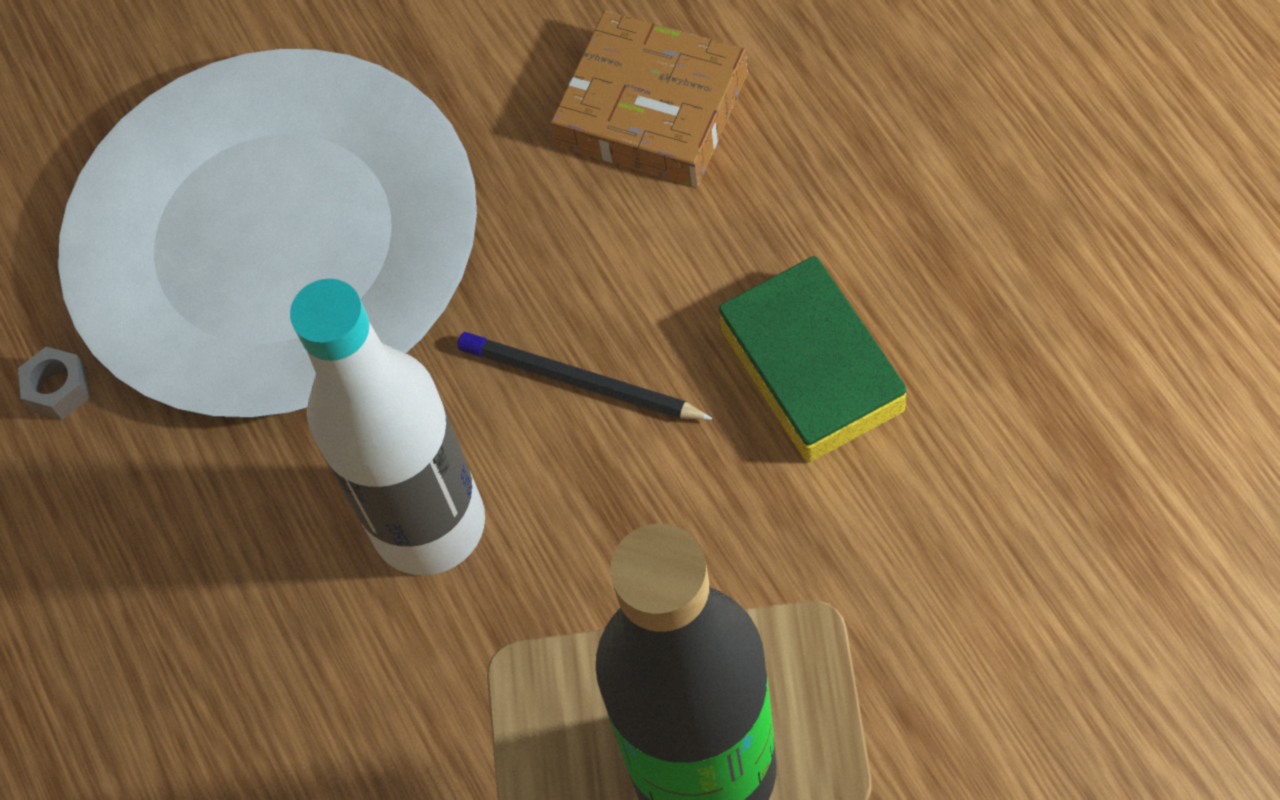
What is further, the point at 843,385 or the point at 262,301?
the point at 262,301

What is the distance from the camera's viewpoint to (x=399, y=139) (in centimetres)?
114.9

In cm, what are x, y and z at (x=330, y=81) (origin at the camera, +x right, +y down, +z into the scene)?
(-17.6, -18.1, 116.7)

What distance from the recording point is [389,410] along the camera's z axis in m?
0.904

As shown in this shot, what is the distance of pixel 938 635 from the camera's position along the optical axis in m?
1.008

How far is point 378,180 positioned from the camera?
1147 millimetres

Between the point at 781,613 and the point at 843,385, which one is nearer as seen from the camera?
the point at 781,613

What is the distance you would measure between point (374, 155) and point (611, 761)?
0.436 m

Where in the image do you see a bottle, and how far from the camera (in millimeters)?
(684, 676), 686 millimeters

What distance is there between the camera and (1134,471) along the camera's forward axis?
1.036m

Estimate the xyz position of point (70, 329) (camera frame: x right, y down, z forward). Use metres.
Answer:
(-0.313, -0.039, 1.128)

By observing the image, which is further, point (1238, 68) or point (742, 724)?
point (1238, 68)

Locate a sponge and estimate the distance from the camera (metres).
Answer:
(812, 358), 1.049 metres

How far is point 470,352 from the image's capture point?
1092 millimetres

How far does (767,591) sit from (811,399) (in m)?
0.099

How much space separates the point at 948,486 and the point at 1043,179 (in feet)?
0.620

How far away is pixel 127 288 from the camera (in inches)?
44.27

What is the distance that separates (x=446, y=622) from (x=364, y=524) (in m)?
0.069

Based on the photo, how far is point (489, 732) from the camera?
3.304 feet
